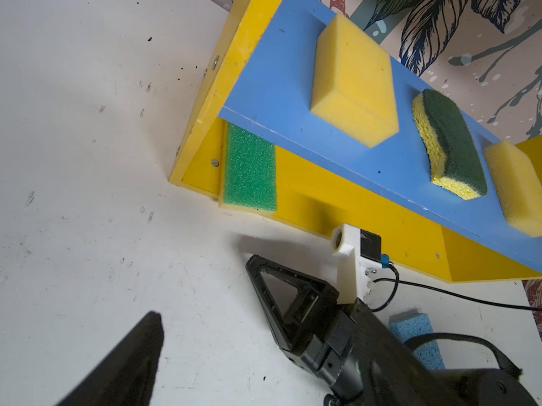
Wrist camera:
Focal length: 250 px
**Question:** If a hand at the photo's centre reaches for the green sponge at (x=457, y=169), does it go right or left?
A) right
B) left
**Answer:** A)

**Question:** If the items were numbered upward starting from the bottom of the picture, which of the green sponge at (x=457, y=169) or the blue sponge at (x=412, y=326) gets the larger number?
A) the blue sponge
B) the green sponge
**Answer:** B)

